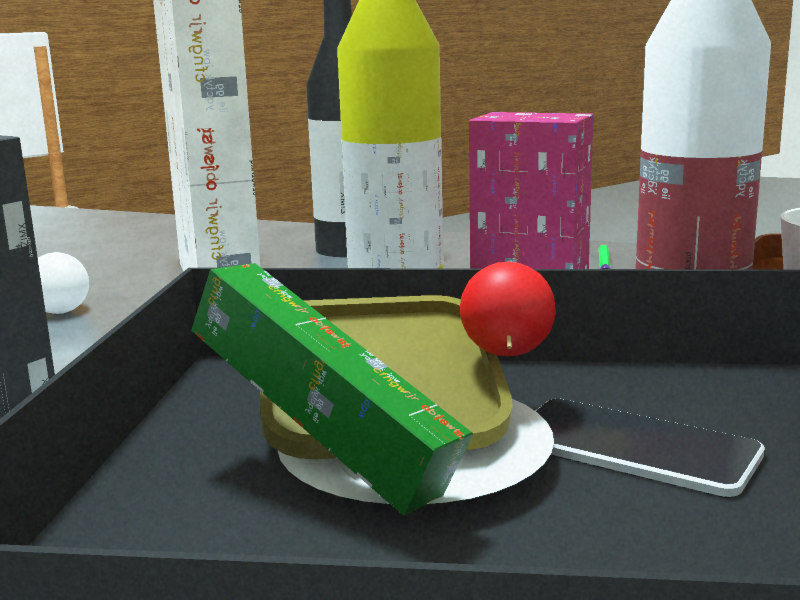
* **the phone near (652, 448) depth estimate:** 0.564 m
* **estimated depth of the box near (331, 386):** 0.497 m
* **3D dist the point at (675, 478) to the ball near (62, 282):** 0.576 m
